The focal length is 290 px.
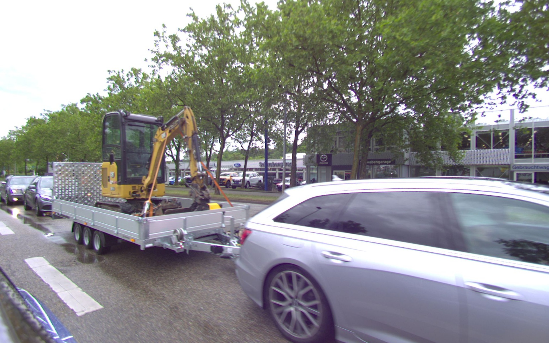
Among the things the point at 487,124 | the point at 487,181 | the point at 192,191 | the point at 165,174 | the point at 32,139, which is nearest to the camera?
the point at 487,181

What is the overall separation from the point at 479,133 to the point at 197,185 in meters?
26.6

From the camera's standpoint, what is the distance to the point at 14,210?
13210 millimetres

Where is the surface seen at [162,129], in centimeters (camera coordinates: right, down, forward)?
(-214, -78, 564)

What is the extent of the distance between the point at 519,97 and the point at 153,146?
16.6 metres

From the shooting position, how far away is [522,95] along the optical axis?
44.9 ft

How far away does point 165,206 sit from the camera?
6568mm

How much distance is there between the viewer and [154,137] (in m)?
5.50

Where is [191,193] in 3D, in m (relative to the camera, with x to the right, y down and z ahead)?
(-1.31, 0.37, 4.76)

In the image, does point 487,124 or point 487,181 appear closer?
point 487,181

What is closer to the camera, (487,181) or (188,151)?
(487,181)

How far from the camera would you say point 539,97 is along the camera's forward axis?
13585 mm

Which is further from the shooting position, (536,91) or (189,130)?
(536,91)

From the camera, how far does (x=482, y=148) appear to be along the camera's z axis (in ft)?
76.4

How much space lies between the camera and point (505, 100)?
12.9m

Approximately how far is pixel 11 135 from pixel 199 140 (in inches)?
3302

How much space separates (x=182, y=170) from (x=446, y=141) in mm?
21349

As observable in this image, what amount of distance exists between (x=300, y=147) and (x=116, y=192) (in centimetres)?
2311

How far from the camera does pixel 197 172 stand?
476cm

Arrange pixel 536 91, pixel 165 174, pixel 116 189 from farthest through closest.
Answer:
pixel 536 91, pixel 165 174, pixel 116 189

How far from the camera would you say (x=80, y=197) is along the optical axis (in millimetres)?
7790

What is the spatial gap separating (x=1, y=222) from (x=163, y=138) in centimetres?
795

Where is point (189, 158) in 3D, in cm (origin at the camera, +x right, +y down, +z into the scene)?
(-139, -19, 491)
